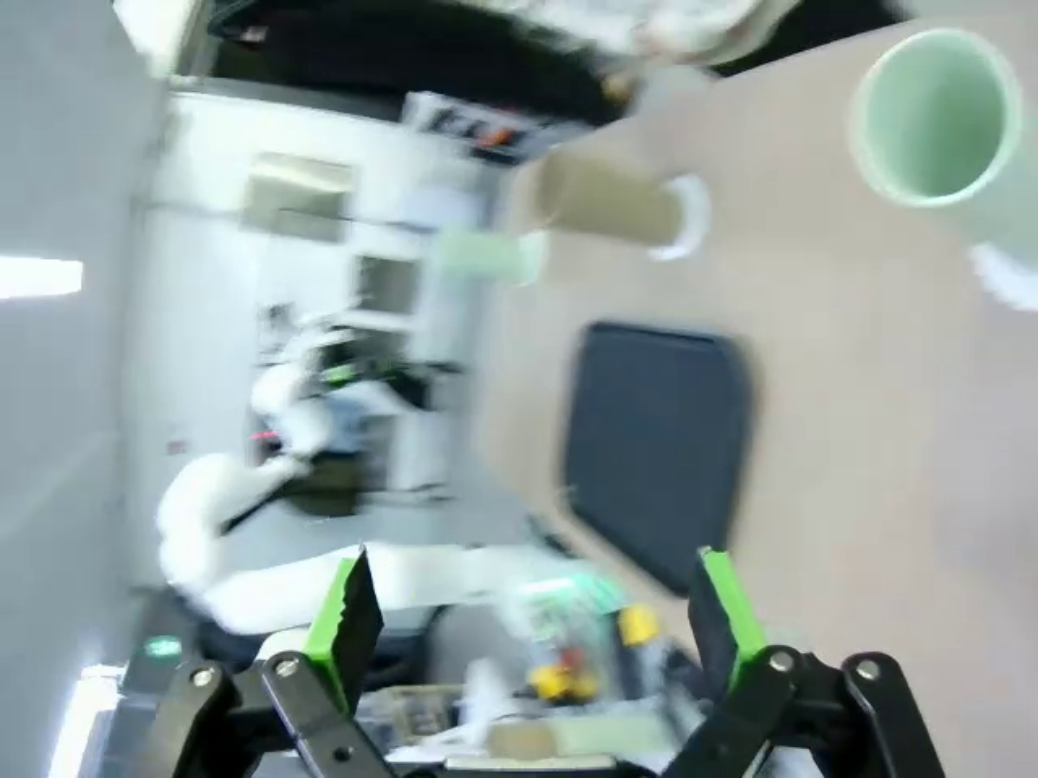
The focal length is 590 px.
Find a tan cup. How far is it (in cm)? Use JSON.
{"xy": [581, 195], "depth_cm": 53.0}
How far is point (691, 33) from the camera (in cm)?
54.8
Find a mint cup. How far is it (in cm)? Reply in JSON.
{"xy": [943, 128], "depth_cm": 22.9}
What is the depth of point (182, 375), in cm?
377.0
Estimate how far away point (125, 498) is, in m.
3.658
